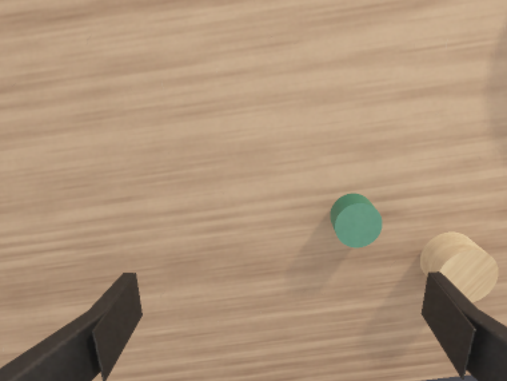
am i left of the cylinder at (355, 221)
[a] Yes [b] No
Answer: a
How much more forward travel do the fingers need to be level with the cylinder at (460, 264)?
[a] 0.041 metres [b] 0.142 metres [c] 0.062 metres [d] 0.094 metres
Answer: d
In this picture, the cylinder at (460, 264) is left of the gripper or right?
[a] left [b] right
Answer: b
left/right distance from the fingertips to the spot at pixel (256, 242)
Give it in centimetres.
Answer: left by 1.7 centimetres
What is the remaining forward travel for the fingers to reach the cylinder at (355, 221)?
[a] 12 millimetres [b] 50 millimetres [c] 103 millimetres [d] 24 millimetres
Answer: c
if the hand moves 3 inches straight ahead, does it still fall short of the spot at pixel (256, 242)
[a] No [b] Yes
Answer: b
